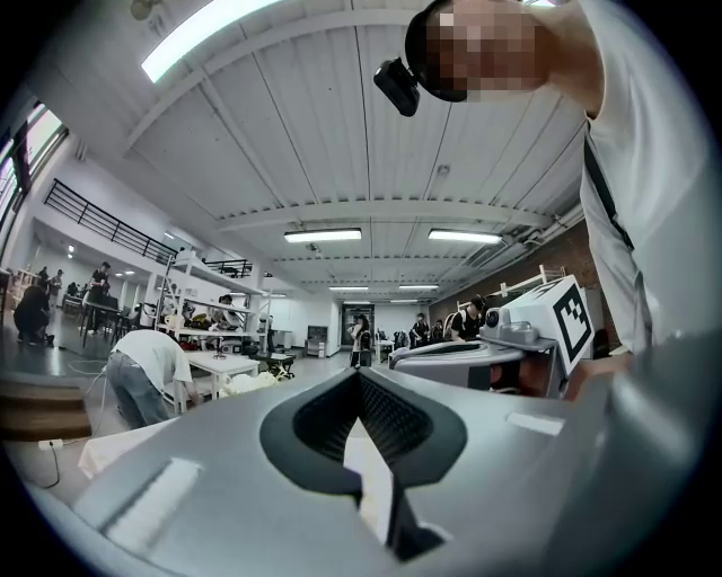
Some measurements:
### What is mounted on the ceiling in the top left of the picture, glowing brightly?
A long light fixture

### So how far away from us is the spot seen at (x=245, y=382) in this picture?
Around 0.35 m

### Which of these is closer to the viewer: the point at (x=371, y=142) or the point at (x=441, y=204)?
The point at (x=371, y=142)

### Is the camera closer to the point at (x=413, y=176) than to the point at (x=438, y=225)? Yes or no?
Yes

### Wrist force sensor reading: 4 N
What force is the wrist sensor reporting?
The wrist sensor is reporting a force of 4 N.

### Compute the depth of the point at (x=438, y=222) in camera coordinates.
Around 2.57 m

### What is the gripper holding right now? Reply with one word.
Nothing

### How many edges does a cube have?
A cube has 12 edges.

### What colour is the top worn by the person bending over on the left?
The person bending over on the left is wearing a white top.

